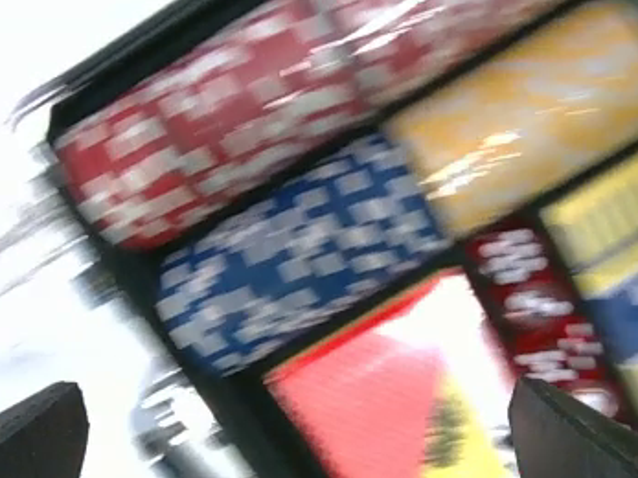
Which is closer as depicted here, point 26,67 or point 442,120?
point 442,120

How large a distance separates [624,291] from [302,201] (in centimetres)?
10.5

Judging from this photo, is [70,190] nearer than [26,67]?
Yes

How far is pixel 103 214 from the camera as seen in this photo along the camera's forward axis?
0.616ft

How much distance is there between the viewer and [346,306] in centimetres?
21.6

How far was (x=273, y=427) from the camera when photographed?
214 mm

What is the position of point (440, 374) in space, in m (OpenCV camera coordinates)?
(0.038, 0.042, 0.221)

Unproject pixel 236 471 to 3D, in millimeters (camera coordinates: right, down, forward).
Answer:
(-30, 84, 255)

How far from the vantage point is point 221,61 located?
0.18 m

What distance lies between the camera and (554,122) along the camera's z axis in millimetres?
188

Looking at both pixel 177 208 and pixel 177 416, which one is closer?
pixel 177 208

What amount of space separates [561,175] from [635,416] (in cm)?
9.0

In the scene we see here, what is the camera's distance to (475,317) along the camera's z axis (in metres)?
0.22

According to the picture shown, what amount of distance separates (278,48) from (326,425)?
0.367 ft

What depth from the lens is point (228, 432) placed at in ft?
0.70

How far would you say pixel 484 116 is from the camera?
18.9cm

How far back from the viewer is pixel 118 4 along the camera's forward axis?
0.22 meters

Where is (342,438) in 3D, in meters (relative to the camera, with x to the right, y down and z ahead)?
(0.008, 0.063, 0.222)

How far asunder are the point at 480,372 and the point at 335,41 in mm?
109

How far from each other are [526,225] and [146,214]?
0.11m
